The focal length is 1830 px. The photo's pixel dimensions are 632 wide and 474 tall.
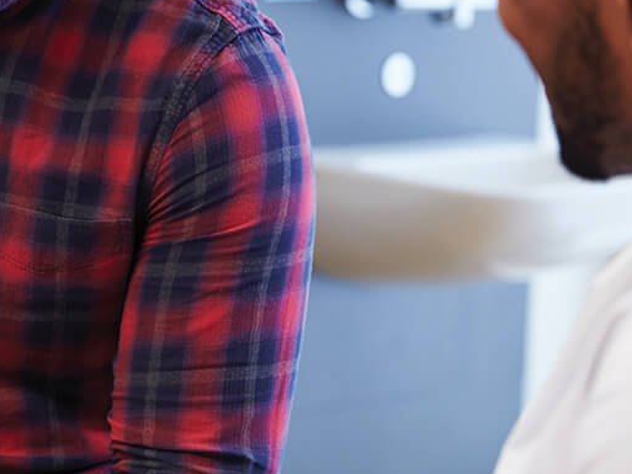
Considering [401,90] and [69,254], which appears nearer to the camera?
[69,254]

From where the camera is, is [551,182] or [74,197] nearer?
[74,197]

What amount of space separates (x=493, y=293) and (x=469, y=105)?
285 millimetres

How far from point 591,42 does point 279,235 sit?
474 millimetres

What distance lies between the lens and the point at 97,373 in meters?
1.28

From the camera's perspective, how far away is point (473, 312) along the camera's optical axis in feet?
9.00

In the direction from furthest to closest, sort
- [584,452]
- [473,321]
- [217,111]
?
[473,321] → [217,111] → [584,452]

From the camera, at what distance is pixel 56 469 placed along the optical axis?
126cm

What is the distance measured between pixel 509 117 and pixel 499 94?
0.16ft

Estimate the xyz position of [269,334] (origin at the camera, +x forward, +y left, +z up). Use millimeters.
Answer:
(1221, 31, -64)

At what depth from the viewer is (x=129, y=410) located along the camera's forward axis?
1.21m

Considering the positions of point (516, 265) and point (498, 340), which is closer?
point (516, 265)

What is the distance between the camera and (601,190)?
7.67ft

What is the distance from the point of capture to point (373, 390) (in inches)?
104

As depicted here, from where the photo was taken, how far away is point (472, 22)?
106 inches

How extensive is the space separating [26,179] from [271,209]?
6.7 inches

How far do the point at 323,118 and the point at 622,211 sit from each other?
1.44ft

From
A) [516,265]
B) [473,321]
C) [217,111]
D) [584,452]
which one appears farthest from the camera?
[473,321]

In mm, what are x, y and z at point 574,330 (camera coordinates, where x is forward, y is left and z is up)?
(771, -108, -39)

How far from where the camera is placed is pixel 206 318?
3.94 ft

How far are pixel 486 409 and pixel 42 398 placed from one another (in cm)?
162

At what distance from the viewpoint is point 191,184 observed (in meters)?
1.21

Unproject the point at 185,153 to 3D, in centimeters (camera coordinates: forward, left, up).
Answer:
(121, 9, 6)
